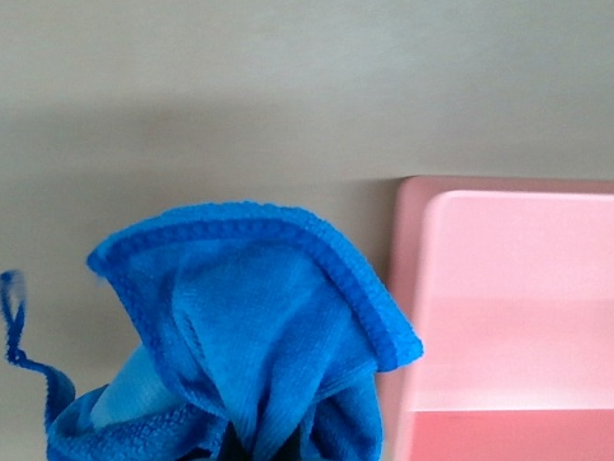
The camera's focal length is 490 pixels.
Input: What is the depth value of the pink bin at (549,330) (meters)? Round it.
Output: 0.43 meters
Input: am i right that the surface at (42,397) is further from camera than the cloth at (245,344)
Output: yes
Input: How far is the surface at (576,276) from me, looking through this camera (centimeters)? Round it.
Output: 42 centimeters
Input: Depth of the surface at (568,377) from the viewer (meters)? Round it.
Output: 0.45 meters
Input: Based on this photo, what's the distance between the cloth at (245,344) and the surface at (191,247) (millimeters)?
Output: 37 millimeters
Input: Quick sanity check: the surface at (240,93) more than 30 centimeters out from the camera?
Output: yes
